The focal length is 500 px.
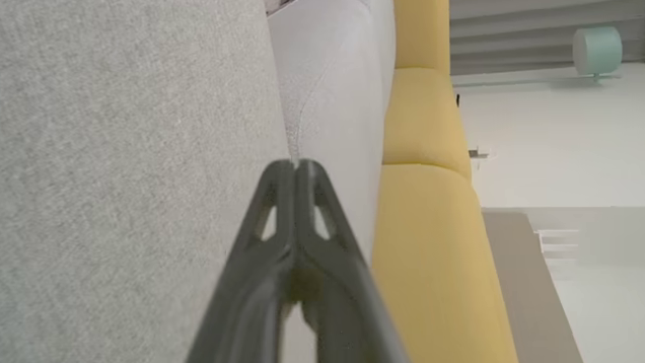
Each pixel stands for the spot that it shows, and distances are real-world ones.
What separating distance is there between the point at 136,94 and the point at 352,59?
0.879 meters

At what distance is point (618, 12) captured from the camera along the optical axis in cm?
340.0

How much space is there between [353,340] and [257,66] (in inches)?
11.32

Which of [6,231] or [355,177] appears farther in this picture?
[355,177]

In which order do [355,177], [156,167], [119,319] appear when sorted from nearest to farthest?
[119,319] → [156,167] → [355,177]

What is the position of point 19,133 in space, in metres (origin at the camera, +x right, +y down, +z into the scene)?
(-0.082, -0.013, 0.128)

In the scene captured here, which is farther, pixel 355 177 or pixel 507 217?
pixel 507 217

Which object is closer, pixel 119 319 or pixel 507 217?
pixel 119 319

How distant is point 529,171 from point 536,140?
0.370 metres

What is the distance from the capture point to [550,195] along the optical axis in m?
2.105

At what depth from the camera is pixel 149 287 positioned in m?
0.189

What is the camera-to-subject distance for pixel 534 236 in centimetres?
189.0

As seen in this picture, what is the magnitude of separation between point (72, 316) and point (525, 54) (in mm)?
3926

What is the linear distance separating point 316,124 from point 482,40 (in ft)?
10.800

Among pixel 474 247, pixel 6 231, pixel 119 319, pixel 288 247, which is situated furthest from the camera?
pixel 474 247

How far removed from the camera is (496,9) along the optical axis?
3487mm

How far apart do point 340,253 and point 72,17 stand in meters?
0.123

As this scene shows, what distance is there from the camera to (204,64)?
0.239m

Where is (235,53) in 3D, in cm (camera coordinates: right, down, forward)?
(-5.2, -7.6, 28.7)

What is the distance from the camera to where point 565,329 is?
4.820ft

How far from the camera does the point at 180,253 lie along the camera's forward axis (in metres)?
0.211

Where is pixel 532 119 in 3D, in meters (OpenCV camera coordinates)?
(1.179, -0.356, 2.838)

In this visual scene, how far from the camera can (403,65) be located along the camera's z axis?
9.300ft
